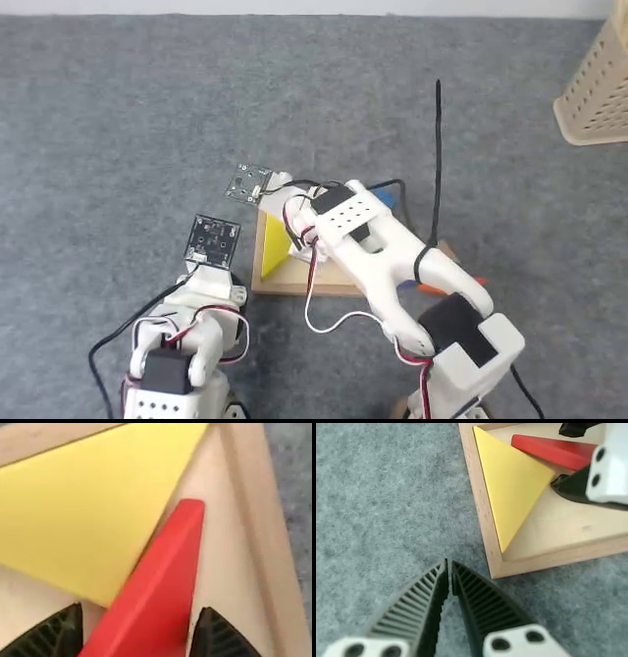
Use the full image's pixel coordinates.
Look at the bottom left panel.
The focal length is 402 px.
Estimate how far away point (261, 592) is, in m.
0.133
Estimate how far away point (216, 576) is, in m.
0.132
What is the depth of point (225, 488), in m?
0.124
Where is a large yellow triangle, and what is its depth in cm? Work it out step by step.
Location: (56, 511)
Endpoints: (49, 450), (103, 605)
Size in the image = √((103 - 49)² + (605 - 450)²) = 164 px
True size ≈ 4.8 cm
Distance from the camera = focal length × true size / size in the image = 402 × 4.8 / 164 = 11.8 cm
